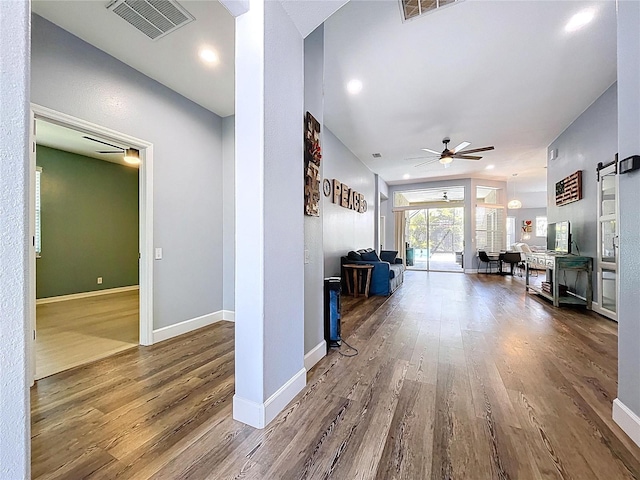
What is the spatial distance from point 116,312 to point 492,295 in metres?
6.66

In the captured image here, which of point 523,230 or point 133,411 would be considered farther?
point 523,230

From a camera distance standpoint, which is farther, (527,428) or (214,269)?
(214,269)

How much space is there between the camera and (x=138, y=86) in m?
2.91

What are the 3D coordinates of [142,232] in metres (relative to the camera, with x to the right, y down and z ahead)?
(-1.92, -0.08, 2.99)

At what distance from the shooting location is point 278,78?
1770mm

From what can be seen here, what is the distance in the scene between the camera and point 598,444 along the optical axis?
1.46 metres

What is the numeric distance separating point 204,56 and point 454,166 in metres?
7.10

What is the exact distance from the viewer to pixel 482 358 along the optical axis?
2520mm

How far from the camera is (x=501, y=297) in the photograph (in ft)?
17.1

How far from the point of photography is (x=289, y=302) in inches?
74.2

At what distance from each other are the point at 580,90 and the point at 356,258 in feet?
13.9

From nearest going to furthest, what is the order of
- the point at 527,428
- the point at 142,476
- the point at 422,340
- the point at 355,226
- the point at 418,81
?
the point at 142,476 → the point at 527,428 → the point at 422,340 → the point at 418,81 → the point at 355,226

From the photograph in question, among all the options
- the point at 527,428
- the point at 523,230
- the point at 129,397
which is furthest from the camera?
the point at 523,230

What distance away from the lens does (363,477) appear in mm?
1273

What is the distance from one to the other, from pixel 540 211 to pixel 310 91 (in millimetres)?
14320

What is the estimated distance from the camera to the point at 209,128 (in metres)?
3.74

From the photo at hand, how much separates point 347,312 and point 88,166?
598 centimetres

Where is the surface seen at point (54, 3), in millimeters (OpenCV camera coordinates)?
(-2007, -1788, 2088)

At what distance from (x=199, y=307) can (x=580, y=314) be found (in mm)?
5330

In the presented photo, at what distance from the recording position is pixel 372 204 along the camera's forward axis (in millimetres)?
8266

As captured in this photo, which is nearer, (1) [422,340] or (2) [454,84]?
(1) [422,340]

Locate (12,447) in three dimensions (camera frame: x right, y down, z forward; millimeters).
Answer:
(-694, 468, 623)
